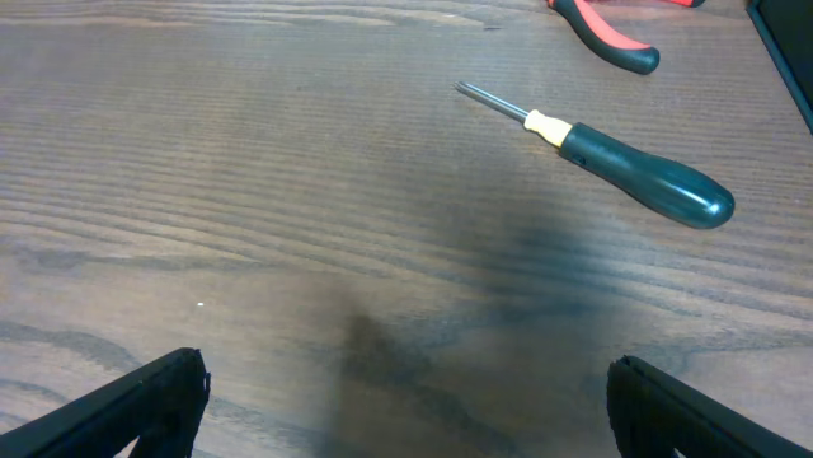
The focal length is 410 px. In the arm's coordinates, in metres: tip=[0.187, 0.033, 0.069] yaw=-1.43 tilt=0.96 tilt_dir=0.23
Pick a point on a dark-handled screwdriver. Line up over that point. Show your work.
Dark-handled screwdriver: at (662, 182)
Going straight down, the gripper lands at: (433, 410)
Offset right in the picture ≈ 0.105 m
Offset up in the picture ≈ 0.089 m
Picture right, in the arm's axes = (cos(yaw), sin(yaw)) = (cos(-1.43), sin(-1.43)) = (0.140, -0.990)
Picture up, in the arm's axes = (-sin(yaw), cos(yaw)) = (0.990, 0.140)
Move = offset right · picture right + offset up · picture up = 0.105 · (0.140, -0.990) + 0.089 · (0.990, 0.140) = (0.103, -0.091) m
New position = tip + move = (0.187, 0.033) + (0.103, -0.091) = (0.290, -0.058) m
Distance to move = √(0.103² + (-0.091)²) = 0.137 m
Lined up before moving (within 0.02 m)? 0.137 ≥ 0.02, so no
